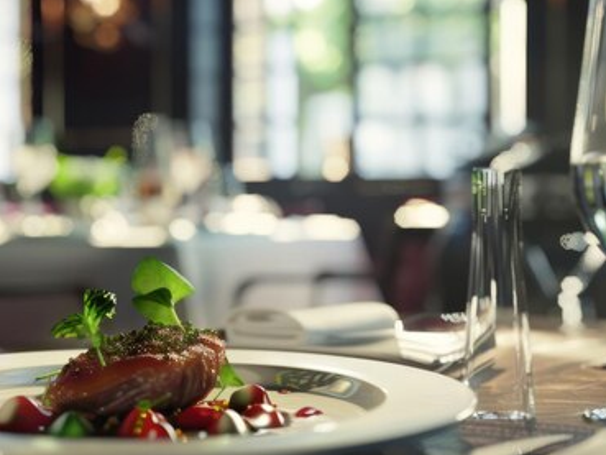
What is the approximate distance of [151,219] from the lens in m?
4.23

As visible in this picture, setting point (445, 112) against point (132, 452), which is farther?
point (445, 112)

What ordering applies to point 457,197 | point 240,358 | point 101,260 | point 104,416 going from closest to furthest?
point 104,416 → point 240,358 → point 101,260 → point 457,197

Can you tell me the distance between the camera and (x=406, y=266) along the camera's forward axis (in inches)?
235

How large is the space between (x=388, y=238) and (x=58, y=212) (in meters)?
1.31

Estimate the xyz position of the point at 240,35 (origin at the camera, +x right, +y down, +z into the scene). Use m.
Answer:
(-0.44, -1.35, 8.50)

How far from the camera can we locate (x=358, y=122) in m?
7.97

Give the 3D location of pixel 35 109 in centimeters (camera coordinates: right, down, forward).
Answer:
(-206, -91, 928)

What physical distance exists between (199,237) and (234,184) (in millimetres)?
1327

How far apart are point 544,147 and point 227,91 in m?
2.47

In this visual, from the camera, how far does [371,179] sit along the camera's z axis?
7861 millimetres

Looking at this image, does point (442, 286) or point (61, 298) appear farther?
point (442, 286)

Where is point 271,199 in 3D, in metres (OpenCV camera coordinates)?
(-0.21, -0.19, 8.25)

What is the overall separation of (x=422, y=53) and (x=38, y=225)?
4005mm

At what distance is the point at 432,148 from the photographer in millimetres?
7742

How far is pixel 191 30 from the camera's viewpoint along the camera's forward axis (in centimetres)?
865

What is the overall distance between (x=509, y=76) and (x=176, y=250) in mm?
4220

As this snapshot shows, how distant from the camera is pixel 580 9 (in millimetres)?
7306

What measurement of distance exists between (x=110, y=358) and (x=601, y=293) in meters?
5.49

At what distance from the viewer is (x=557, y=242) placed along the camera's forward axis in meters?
6.27

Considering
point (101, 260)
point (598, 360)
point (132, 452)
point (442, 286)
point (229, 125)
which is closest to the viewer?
point (132, 452)

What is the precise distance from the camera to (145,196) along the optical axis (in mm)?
4304

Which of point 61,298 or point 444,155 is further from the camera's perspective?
point 444,155
